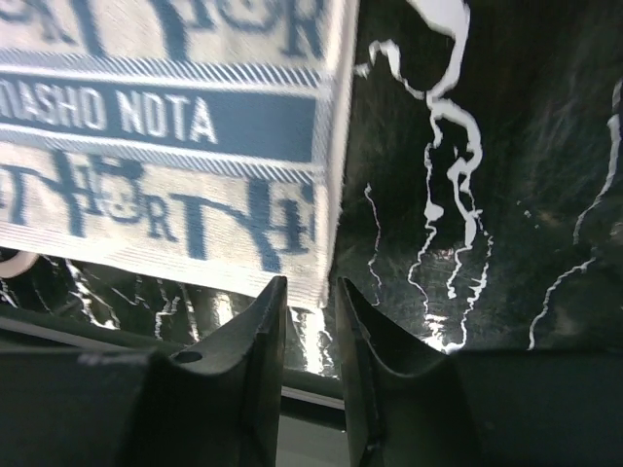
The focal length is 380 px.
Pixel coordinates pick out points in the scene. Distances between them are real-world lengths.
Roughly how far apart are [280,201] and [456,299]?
86 millimetres

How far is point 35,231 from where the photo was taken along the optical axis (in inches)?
8.56

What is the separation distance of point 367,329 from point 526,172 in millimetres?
86

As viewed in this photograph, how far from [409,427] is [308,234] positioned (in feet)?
0.387

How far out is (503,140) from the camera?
0.427ft

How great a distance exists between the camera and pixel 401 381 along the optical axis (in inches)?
1.74

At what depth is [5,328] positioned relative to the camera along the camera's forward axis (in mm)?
296

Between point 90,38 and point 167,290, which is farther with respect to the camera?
point 167,290

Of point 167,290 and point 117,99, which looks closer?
point 117,99

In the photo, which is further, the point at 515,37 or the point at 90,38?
the point at 90,38

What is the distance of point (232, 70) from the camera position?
0.488 feet

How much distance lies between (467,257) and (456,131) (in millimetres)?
50

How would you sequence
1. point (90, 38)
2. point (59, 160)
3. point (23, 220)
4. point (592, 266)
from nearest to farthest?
point (592, 266)
point (90, 38)
point (59, 160)
point (23, 220)

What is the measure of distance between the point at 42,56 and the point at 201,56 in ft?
0.272

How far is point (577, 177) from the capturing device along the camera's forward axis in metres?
0.128

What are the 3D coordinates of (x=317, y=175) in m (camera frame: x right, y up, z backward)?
(0.001, 0.025, -0.154)

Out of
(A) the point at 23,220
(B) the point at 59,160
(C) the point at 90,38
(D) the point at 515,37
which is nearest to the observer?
(D) the point at 515,37

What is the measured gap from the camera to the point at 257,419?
3.02 inches

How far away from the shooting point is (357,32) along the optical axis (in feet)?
0.424

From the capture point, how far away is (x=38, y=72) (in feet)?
0.577

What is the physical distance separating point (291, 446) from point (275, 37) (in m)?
0.229

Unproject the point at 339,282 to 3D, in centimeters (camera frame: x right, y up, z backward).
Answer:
(0.9, -1.7, -14.4)

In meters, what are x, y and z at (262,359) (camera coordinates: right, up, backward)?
(-0.012, -0.027, -0.084)
